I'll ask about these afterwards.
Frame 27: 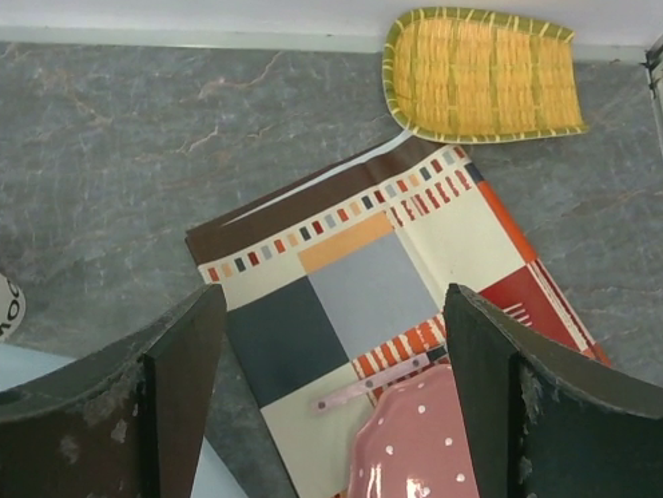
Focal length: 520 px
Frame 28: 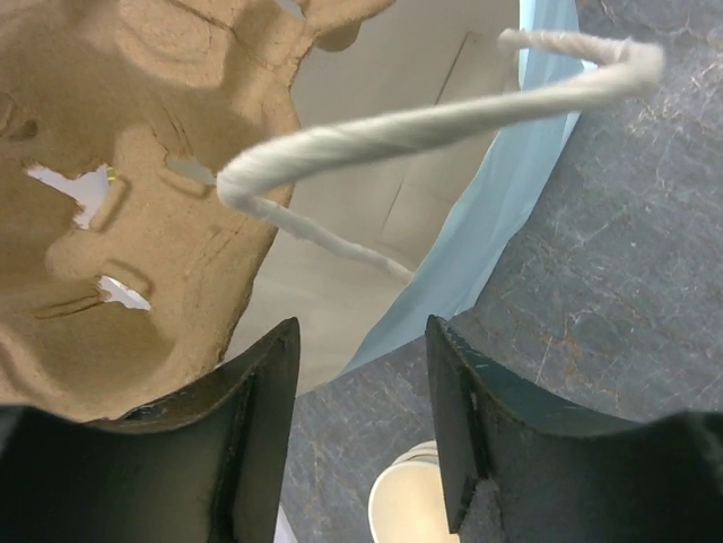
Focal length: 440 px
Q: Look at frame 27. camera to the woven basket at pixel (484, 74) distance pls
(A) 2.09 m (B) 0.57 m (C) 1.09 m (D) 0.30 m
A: B
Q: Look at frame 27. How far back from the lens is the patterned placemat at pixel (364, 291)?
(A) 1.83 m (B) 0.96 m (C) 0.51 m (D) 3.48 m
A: C
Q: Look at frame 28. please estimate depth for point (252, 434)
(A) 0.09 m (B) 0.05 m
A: A
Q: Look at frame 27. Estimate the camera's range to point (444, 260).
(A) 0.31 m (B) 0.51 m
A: B
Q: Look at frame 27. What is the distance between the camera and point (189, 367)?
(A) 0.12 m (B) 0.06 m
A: A
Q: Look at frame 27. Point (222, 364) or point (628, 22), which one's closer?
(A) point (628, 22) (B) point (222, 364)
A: B
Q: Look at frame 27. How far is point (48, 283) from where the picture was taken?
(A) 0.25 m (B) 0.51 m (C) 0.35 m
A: B
